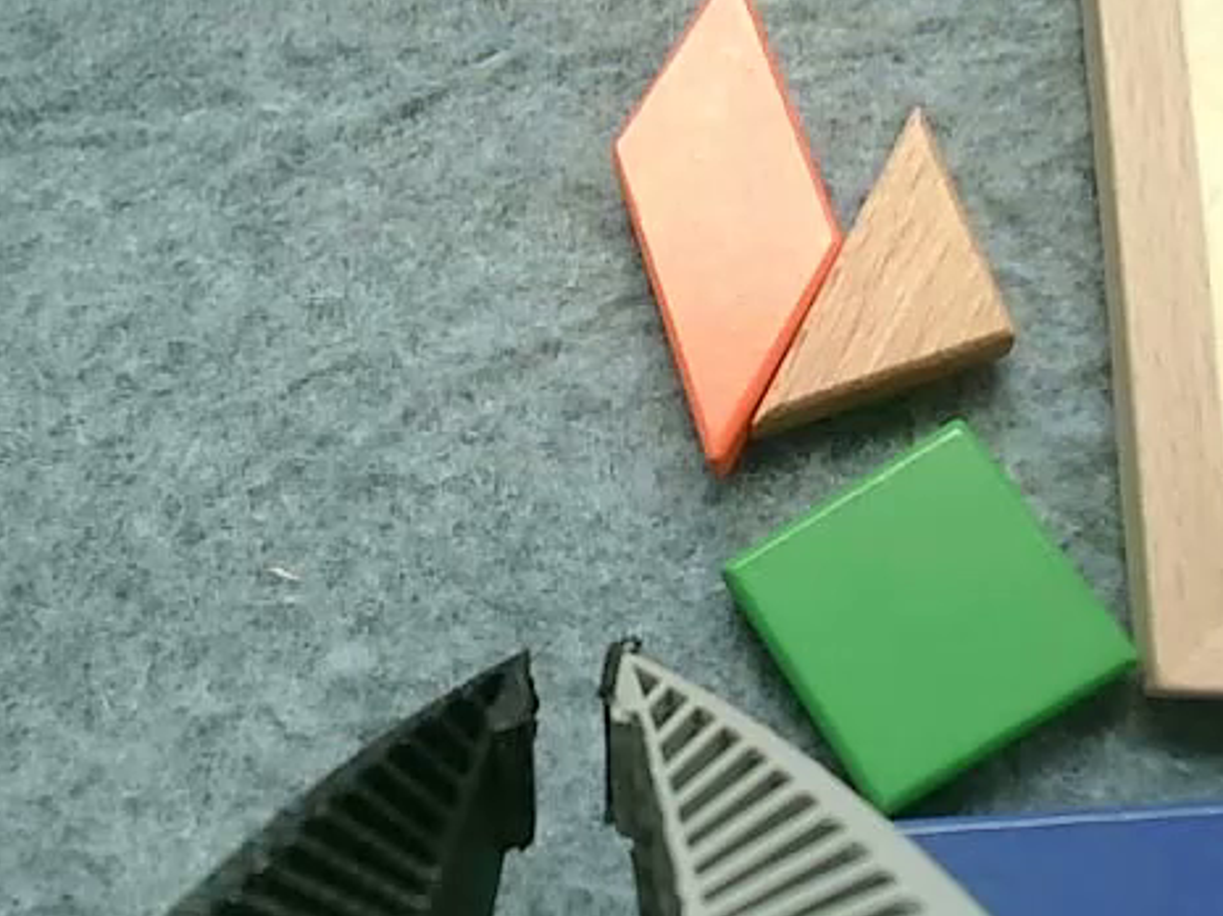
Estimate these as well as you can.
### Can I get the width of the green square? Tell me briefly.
About 3.5 centimeters across.

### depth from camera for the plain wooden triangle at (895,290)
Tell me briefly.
15.0 centimeters, roughly.

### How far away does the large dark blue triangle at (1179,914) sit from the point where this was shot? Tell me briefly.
About 12.7 centimeters from the camera.

